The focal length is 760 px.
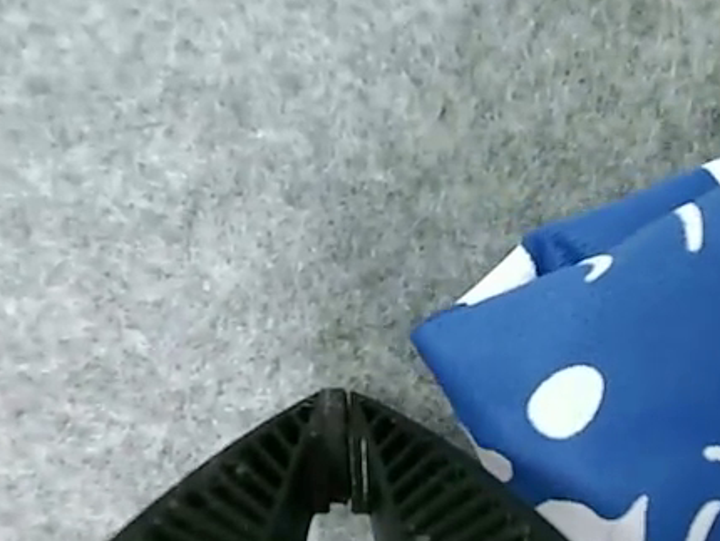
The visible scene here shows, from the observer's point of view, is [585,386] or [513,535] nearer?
[513,535]

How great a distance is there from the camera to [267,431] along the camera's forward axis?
112 millimetres

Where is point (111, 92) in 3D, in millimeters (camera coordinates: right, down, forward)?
(-40, -28, 124)

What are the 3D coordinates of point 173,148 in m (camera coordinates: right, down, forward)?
(-0.030, -0.020, 0.125)

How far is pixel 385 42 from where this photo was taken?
12.2 cm

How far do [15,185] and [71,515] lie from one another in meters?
0.057

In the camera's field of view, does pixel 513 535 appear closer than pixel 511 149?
Yes

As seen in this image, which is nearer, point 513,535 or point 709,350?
point 513,535

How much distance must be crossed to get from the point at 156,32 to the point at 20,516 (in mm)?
85

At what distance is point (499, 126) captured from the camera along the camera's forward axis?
0.124 m

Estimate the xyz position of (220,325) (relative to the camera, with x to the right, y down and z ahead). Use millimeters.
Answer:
(-23, 9, 128)

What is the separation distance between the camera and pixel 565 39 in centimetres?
12.3

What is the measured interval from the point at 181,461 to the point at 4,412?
31 millimetres

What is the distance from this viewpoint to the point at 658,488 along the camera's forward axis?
11.9cm

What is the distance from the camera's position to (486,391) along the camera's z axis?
0.393 feet

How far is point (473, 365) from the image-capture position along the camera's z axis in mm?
120

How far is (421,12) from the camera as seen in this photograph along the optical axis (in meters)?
0.122

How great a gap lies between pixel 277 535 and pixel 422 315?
0.153ft

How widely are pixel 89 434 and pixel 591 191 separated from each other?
94mm

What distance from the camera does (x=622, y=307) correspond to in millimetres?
117

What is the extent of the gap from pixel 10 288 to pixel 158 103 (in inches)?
1.55
